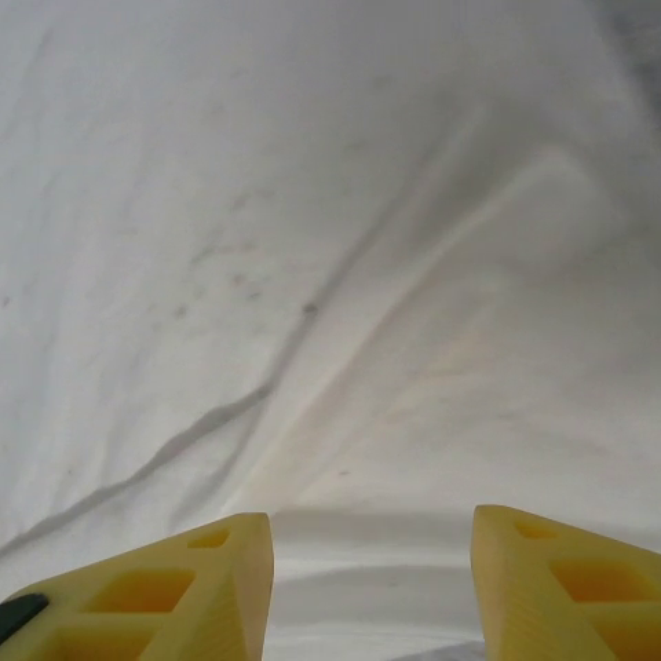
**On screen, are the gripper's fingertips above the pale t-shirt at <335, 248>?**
No.

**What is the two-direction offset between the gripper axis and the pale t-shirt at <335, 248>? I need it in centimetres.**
0.9 centimetres left, 2.9 centimetres up.

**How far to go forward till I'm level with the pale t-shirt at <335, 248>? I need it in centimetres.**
7.4 centimetres forward.

